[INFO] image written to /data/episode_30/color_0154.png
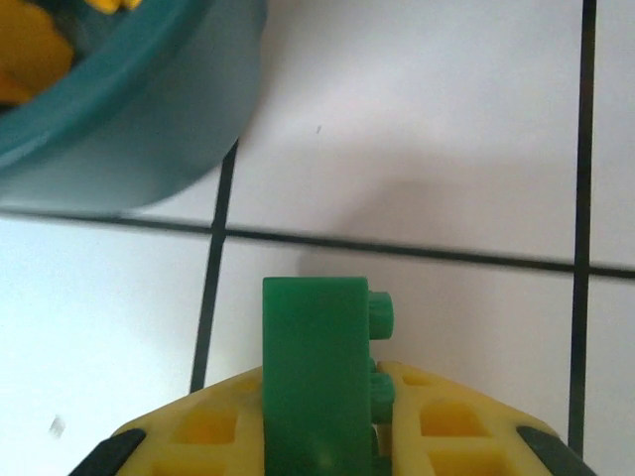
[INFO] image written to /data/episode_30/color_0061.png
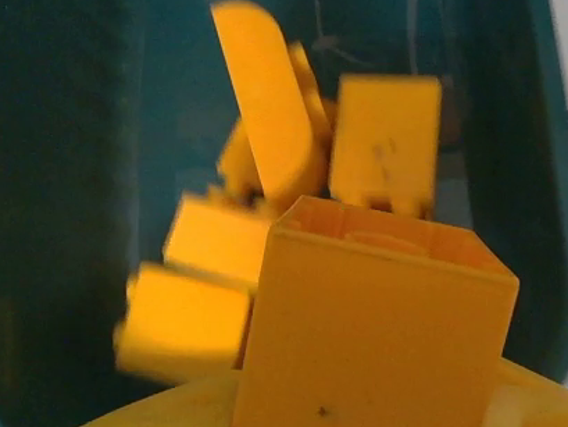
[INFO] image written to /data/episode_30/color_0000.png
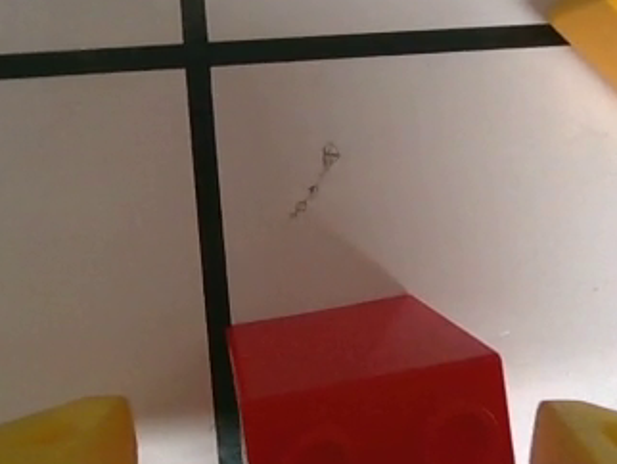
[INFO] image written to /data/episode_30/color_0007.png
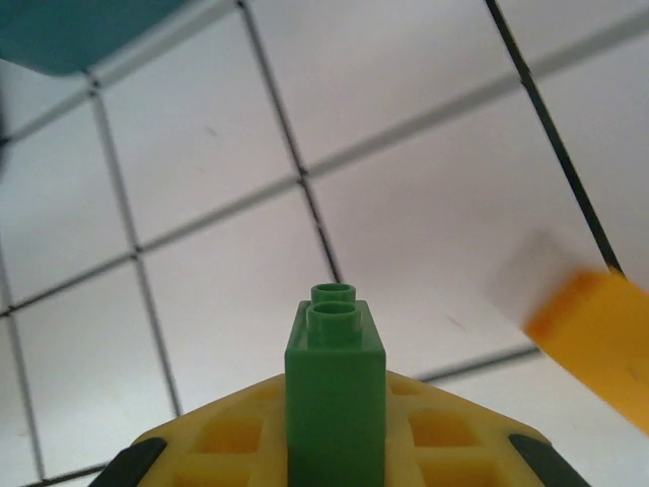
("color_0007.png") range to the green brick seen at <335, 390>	5.9cm
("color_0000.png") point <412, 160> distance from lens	12.6cm
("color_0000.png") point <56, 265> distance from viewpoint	12.0cm
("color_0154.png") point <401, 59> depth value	11.4cm
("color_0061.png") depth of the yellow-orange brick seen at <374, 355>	6.6cm
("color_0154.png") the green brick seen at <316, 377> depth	6.6cm
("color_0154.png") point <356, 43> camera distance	11.5cm
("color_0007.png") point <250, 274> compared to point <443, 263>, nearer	Point <443, 263>
